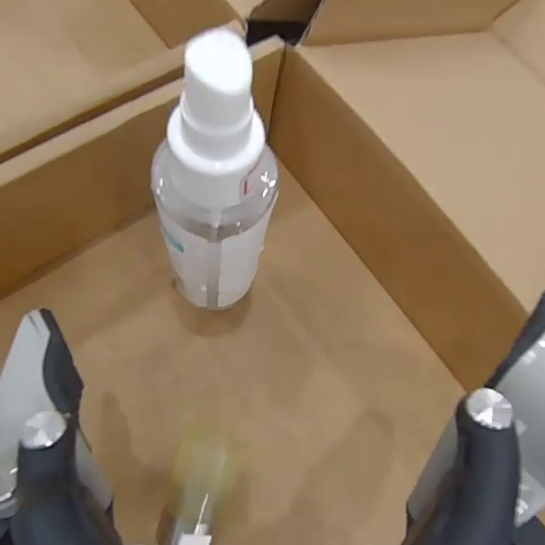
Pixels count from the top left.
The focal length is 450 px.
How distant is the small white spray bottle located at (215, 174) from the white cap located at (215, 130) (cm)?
Looks like 1.3 cm.
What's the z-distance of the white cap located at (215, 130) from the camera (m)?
0.108 m.
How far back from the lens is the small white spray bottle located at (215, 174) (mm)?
Depth: 118 mm.
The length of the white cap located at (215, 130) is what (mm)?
It's about 46 mm long.
